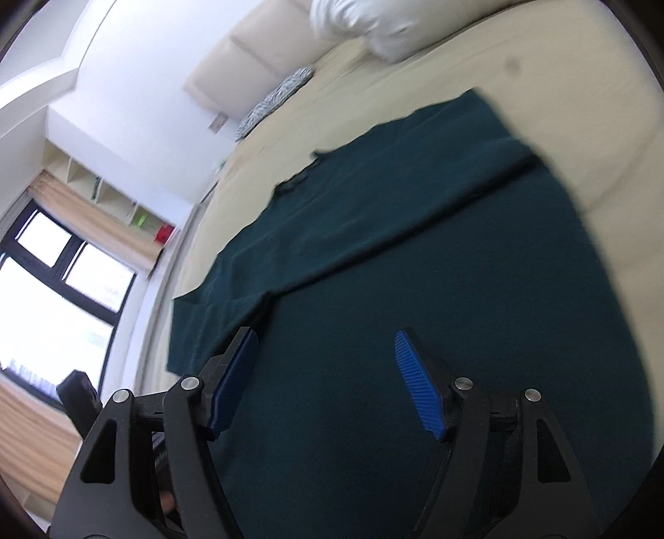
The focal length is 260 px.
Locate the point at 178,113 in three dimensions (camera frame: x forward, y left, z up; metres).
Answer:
(1.565, 1.219, 1.262)

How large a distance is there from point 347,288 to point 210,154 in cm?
226.6

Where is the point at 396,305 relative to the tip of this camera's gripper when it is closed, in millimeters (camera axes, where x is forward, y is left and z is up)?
(31, -44, 11)

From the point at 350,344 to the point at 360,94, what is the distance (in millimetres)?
460

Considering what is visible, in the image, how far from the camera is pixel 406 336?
10.0 cm

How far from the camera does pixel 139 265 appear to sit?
199.9 cm

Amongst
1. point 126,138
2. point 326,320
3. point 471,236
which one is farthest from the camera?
point 126,138

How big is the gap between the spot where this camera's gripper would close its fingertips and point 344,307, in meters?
0.062

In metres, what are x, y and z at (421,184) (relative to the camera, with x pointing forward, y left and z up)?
(0.192, -0.077, 0.068)

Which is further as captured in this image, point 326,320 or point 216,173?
point 216,173

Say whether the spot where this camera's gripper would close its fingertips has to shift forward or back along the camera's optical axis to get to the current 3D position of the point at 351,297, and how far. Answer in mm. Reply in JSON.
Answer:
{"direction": "forward", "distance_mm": 61}

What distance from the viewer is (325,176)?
317mm

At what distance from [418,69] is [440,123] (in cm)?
20.8

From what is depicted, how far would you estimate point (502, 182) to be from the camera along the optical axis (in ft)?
0.457

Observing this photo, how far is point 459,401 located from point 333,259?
16.6cm

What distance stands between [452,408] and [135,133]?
256.3 centimetres

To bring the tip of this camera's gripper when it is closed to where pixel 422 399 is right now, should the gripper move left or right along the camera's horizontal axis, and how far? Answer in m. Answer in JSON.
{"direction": "right", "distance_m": 0.030}

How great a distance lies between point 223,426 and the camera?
0.198ft

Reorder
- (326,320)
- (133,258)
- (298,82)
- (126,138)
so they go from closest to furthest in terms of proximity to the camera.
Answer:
(326,320) → (298,82) → (126,138) → (133,258)

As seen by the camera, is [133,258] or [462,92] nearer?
[462,92]

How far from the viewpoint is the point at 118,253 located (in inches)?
72.82

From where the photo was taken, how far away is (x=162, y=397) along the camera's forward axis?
63mm

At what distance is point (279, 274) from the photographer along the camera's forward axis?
0.889 ft

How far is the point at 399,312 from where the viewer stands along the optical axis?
15.6 cm

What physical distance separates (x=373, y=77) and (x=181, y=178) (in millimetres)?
2060

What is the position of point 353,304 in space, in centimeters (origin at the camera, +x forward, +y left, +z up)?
(18.6, -1.9, -2.7)

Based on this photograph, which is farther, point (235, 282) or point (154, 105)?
point (154, 105)
